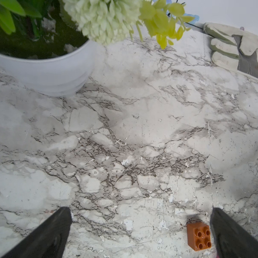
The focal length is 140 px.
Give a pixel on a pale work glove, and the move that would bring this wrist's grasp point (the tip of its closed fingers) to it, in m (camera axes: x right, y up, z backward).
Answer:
[243, 51], offset (0.294, 0.244, -0.269)

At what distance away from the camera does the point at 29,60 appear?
0.128 metres

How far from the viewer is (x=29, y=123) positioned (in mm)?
226

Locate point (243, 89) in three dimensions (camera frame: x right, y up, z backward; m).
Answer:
(0.288, 0.093, -0.348)

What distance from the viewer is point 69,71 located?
0.159 meters

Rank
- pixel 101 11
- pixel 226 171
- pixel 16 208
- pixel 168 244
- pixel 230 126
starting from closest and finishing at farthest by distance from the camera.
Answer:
pixel 101 11
pixel 16 208
pixel 168 244
pixel 226 171
pixel 230 126

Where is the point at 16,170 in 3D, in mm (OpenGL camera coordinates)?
(-155, -54, -210)

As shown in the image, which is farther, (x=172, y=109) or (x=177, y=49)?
(x=177, y=49)

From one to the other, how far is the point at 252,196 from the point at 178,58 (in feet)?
1.058

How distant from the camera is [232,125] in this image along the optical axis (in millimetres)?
316

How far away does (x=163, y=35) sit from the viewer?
17.3 centimetres

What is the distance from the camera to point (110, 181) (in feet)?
0.768

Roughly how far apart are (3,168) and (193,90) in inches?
13.94

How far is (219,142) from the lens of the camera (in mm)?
298

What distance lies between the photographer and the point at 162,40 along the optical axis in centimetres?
17.7

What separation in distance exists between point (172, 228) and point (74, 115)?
9.54 inches

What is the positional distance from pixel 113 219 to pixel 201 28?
1.565ft

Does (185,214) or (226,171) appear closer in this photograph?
(185,214)
